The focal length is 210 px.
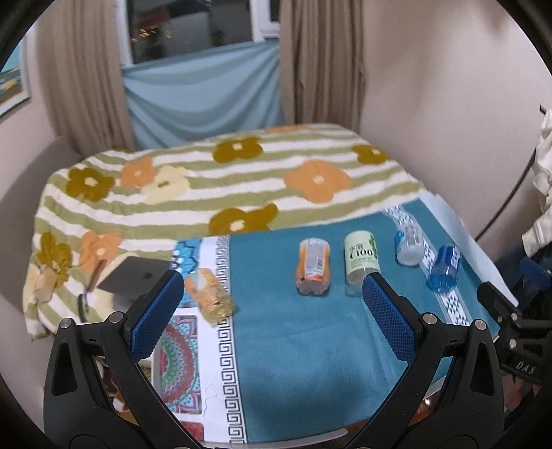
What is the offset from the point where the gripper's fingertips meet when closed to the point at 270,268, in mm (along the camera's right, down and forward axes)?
(-8, 73, 268)

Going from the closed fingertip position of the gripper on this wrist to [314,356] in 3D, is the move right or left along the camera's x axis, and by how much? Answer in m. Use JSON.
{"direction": "right", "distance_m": 0.061}

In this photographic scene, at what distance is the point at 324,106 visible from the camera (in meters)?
1.352

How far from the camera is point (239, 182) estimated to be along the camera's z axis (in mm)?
896

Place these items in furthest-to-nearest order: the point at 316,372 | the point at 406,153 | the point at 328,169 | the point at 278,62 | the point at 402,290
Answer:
the point at 278,62, the point at 406,153, the point at 328,169, the point at 402,290, the point at 316,372

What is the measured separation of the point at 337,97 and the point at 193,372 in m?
1.637

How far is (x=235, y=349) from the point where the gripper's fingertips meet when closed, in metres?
0.249

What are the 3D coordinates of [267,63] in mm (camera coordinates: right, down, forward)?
(-51, -1012, 1196)

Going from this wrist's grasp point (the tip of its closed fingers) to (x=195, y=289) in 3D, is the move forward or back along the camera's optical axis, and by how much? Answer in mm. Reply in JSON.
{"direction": "forward", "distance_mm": 177}

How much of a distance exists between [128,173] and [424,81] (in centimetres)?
164.1

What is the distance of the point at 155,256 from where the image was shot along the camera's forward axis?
63.4 cm

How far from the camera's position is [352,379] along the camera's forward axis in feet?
0.770

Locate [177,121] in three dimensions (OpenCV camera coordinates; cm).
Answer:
(-68.7, -63.5, 129.5)

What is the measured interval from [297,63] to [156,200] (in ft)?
3.902

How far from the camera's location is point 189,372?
0.817ft

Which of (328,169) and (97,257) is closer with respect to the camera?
(97,257)

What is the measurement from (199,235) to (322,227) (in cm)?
43.9

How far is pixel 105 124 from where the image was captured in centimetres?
97.4

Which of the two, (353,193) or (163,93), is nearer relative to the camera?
(353,193)

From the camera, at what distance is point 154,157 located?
1033 millimetres

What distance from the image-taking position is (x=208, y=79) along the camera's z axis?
1.173 meters

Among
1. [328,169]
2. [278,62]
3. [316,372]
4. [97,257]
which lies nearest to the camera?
[316,372]

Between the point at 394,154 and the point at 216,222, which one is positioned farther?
the point at 394,154

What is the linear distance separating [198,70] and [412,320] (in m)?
1.531

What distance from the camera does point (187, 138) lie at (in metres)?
1.396

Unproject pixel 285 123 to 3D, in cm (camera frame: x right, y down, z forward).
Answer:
(7.6, -66.1, 150.9)

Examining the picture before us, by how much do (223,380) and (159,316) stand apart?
0.271 m
